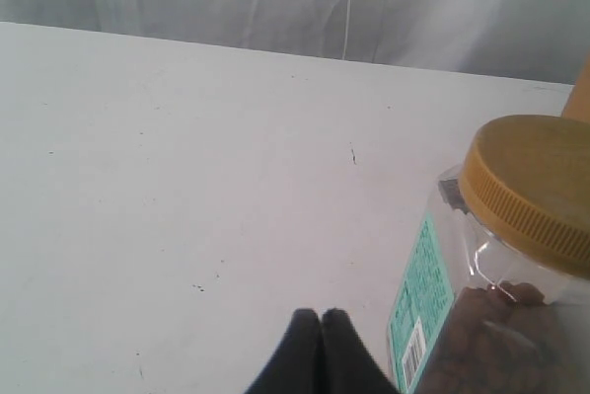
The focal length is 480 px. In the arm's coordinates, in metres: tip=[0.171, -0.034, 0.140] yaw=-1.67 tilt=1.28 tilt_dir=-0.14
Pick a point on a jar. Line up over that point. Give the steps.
Jar: at (509, 325)
Going straight down, the gripper lands: below the image
Offset right in the image ≈ 0.080 m
Offset up in the image ≈ 0.048 m
Image right, in the arm's axes = (cos(yaw), sin(yaw)) = (cos(-1.67), sin(-1.67)) = (-0.099, -0.995)
Image up, in the arm's axes = (-sin(yaw), cos(yaw)) = (0.995, -0.099)
Move = offset right × image right + offset up × image up = 0.080 × (-0.099, -0.995) + 0.048 × (0.995, -0.099) = (0.040, -0.084) m
Goal = tip + move = (0.171, -0.034) + (0.040, -0.084) = (0.211, -0.118) m
Distance to move = √(0.040² + (-0.084)²) = 0.093 m
Lined up already (within 0.02 m)? 0.093 ≥ 0.02, so no
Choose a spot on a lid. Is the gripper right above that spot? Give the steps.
Lid: at (545, 182)
Going straight down, the gripper lands: below the image
Offset right in the image ≈ 0.083 m
Offset up in the image ≈ 0.077 m
Image right, in the arm's axes = (cos(yaw), sin(yaw)) = (cos(-1.67), sin(-1.67)) = (-0.099, -0.995)
Image up, in the arm's axes = (-sin(yaw), cos(yaw)) = (0.995, -0.099)
Move = offset right × image right + offset up × image up = 0.083 × (-0.099, -0.995) + 0.077 × (0.995, -0.099) = (0.068, -0.090) m
Goal = tip + move = (0.171, -0.034) + (0.068, -0.090) = (0.239, -0.124) m
Distance to move = √(0.068² + (-0.090)²) = 0.113 m
Lined up (within 0.02 m)? 0.113 ≥ 0.02, so no
